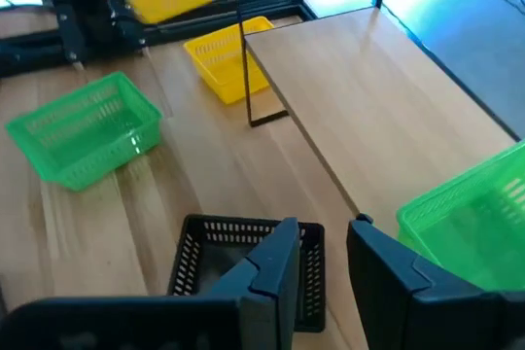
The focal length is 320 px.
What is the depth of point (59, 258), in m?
0.36
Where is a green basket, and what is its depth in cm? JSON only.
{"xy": [79, 137], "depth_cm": 44.9}
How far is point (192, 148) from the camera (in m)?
0.46
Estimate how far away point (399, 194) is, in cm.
28.0
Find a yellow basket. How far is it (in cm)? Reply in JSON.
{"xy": [215, 52], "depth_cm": 53.0}
